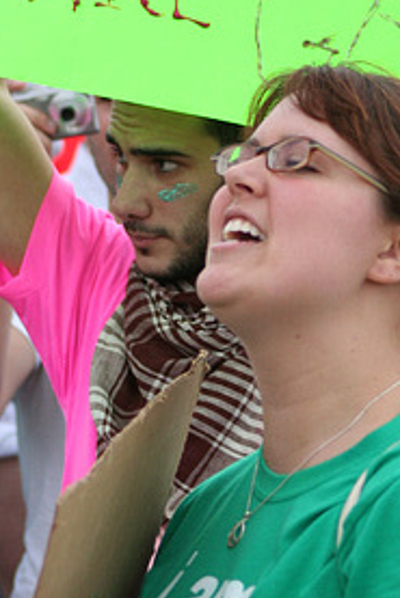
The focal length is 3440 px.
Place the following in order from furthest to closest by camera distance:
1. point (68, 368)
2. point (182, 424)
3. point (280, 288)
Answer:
1. point (68, 368)
2. point (182, 424)
3. point (280, 288)

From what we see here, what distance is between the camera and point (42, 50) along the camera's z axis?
394 cm

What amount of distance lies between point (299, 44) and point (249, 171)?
63 centimetres

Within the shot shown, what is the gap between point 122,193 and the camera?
4.44 meters

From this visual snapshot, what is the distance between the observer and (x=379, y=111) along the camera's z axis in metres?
3.27

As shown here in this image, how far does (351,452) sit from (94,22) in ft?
3.26

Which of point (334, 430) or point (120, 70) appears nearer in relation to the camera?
point (334, 430)

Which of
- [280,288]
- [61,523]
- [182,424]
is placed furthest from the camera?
[182,424]

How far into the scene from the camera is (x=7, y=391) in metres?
6.22

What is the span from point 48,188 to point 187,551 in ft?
4.30

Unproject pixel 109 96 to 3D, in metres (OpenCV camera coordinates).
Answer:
(-0.10, -0.23, 3.90)

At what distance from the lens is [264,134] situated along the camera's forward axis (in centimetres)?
335

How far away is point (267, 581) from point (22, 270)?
1642mm

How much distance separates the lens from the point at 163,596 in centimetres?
333

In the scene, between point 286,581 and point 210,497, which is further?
point 210,497

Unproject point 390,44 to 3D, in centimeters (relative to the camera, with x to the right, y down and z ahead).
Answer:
(21, -28, 386)

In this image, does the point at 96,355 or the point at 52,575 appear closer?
the point at 52,575

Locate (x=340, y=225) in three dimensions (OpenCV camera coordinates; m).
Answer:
(0.13, -0.07, 3.20)

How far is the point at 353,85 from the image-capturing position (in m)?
3.32

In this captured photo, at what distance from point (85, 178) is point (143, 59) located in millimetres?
3848

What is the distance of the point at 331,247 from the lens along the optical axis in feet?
10.5

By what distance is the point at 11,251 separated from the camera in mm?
4660

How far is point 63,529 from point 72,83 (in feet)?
4.14
